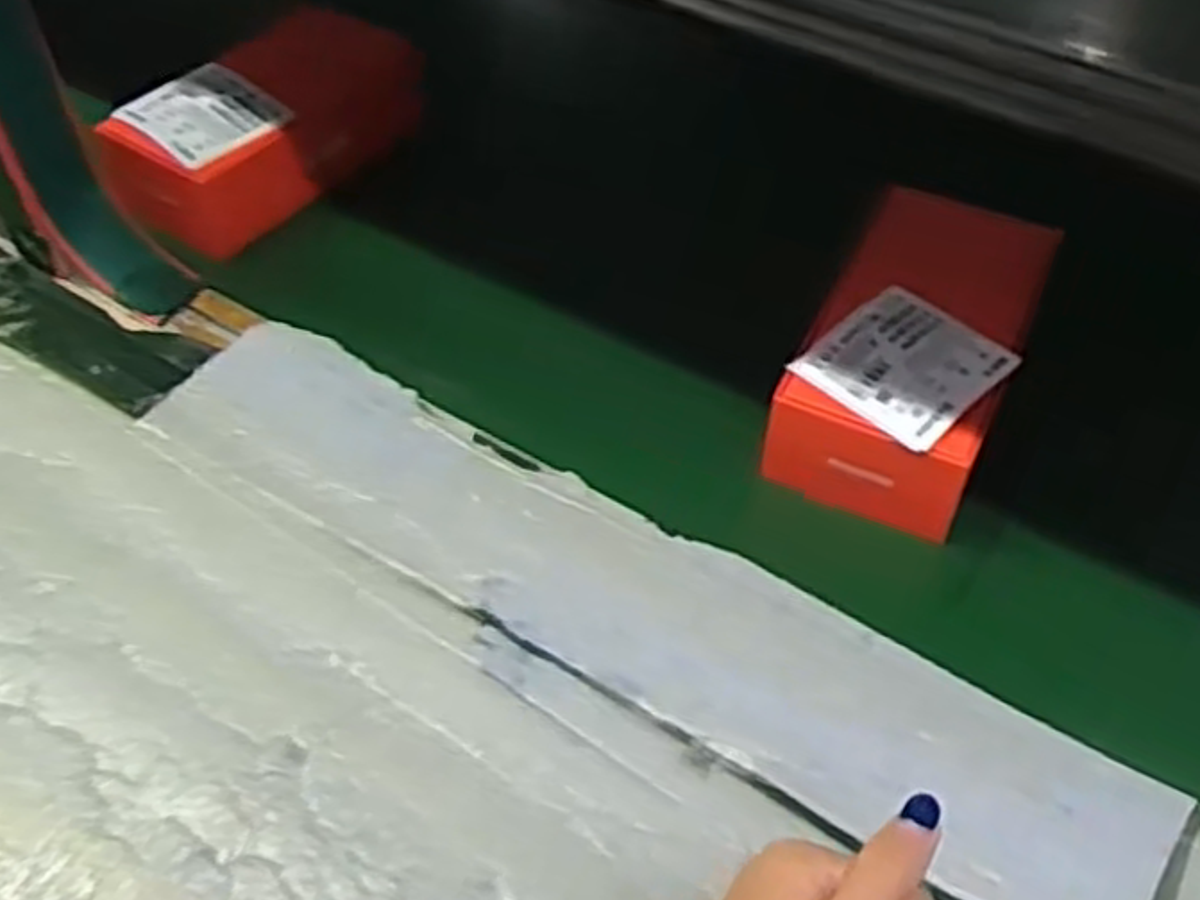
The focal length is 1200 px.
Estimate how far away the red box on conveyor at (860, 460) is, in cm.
60.0
